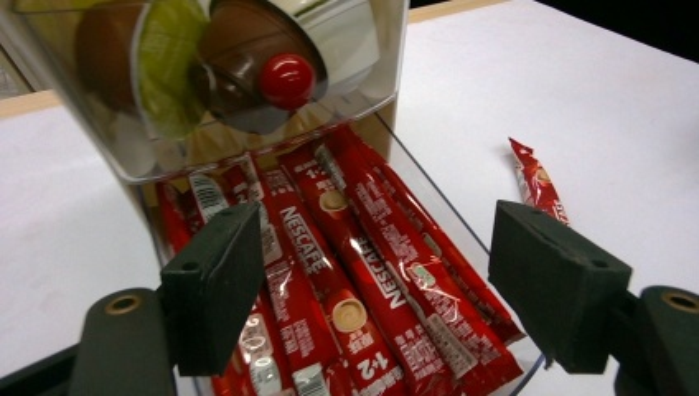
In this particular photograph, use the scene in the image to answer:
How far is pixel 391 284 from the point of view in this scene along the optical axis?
0.16m

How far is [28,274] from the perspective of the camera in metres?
0.22

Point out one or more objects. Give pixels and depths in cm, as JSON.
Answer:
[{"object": "sachets", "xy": [347, 254], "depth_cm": 17.2}]

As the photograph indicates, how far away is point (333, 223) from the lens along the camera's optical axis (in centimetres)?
18.1

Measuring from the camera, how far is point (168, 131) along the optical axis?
0.430 feet

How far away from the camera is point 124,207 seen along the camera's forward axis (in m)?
0.26

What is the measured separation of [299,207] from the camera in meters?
0.19

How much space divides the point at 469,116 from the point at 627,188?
13.8 cm

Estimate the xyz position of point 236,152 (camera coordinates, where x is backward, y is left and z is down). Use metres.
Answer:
(-0.143, 0.045, -0.018)

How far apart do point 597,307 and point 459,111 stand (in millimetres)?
299

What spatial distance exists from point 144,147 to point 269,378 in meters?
0.09

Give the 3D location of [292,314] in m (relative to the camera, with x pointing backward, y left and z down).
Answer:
(-0.139, 0.022, 0.045)

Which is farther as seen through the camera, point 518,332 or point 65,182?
point 65,182

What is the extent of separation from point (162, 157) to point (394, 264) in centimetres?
10.5

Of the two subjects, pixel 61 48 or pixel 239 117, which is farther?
pixel 239 117

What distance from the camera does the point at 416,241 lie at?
166 mm

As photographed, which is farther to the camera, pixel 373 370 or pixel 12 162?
pixel 12 162

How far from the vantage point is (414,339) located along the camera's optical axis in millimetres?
152
